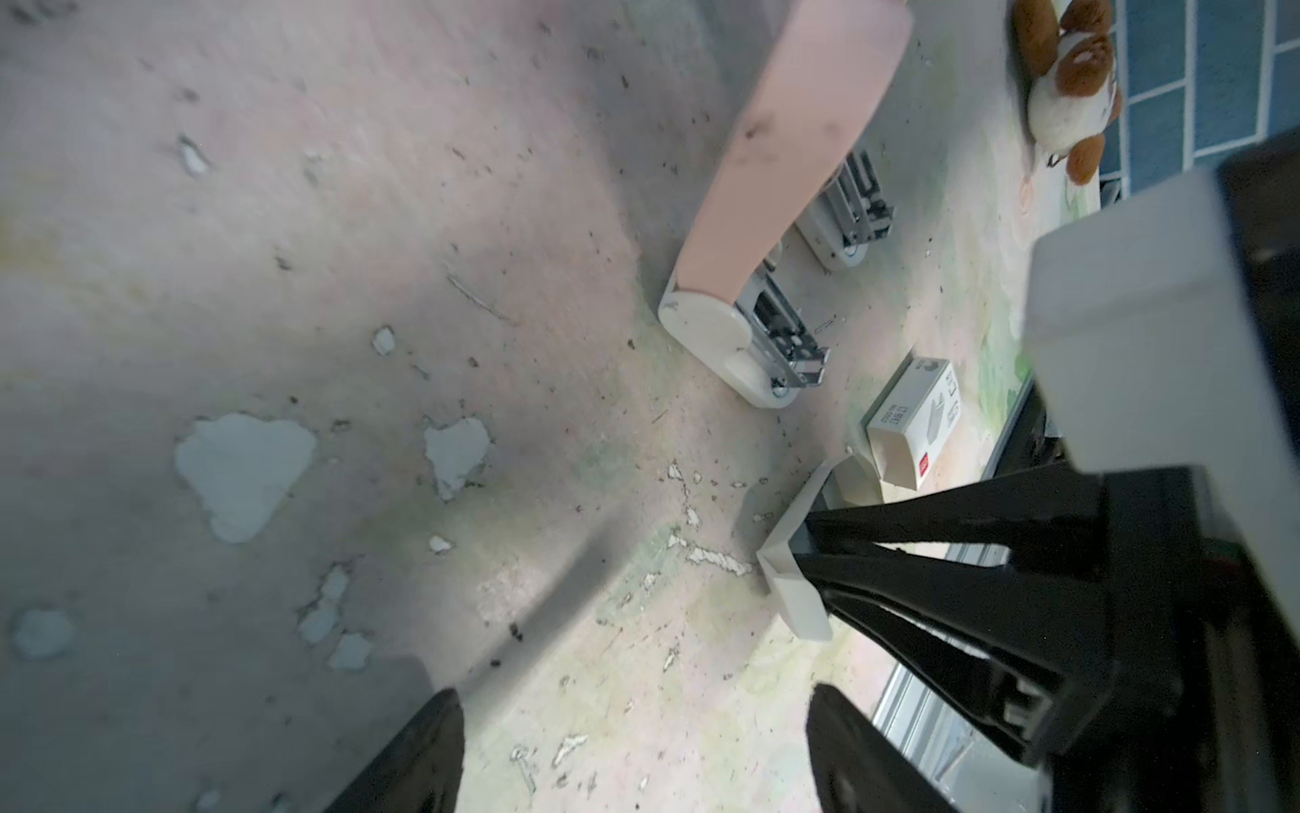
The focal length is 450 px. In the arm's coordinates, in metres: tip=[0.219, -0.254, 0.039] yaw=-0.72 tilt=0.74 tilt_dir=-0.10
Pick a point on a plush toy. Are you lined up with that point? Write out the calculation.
Plush toy: at (1067, 52)
Spot straight below the gripper: (559, 649)
Offset right in the picture: about 0.316 m
Offset up in the picture: about 0.252 m
Picture right, in the arm's axes = (cos(yaw), sin(yaw)) = (cos(-0.72), sin(-0.72)) = (0.752, -0.659)
Picture up, in the arm's axes = (-sin(yaw), cos(yaw)) = (0.659, 0.752)
Move = offset right * picture right + offset up * picture up = 0.316 * (0.752, -0.659) + 0.252 * (0.659, 0.752) = (0.404, -0.019) m
Goal = tip + move = (0.219, -0.254) + (0.404, -0.019) = (0.623, -0.273) m
Length of the move = sqrt(0.404^2 + (-0.019)^2) = 0.404 m
Lined up (within 0.02 m)? 0.404 >= 0.02, so no
